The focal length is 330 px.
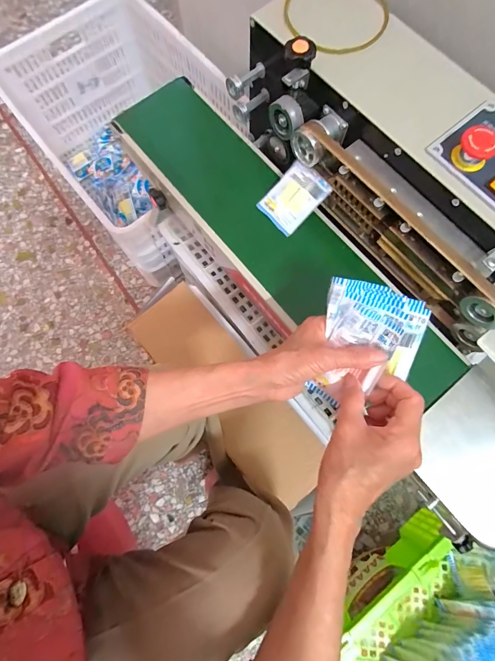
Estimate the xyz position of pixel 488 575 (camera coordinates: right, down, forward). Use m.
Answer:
(0.397, 0.403, 0.571)

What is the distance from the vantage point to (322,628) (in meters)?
0.259

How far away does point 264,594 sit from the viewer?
321 millimetres

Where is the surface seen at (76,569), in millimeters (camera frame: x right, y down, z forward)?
(-209, 290, 409)

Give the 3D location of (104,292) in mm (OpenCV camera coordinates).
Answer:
(-407, -110, 930)

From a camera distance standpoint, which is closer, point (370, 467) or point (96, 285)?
point (370, 467)

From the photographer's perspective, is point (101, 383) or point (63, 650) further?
point (101, 383)

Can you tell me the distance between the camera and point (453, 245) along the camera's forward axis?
0.387 metres

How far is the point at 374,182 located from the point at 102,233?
81.7cm

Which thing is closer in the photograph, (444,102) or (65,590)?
(65,590)

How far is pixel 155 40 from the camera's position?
786 millimetres

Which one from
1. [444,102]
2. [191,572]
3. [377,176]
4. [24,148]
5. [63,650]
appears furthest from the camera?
[24,148]

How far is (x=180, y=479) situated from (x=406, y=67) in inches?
35.45

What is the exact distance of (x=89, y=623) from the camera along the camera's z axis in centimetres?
36.7

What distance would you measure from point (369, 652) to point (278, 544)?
1.499 ft

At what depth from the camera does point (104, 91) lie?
36.56 inches

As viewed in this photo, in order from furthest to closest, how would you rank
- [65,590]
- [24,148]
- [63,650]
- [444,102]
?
1. [24,148]
2. [444,102]
3. [65,590]
4. [63,650]

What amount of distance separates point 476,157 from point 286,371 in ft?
0.997

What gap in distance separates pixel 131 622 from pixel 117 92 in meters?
1.200

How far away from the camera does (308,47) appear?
0.374 metres

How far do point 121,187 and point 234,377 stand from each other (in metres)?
0.737

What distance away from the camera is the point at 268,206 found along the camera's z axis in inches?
18.88

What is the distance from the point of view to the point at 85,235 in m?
0.974
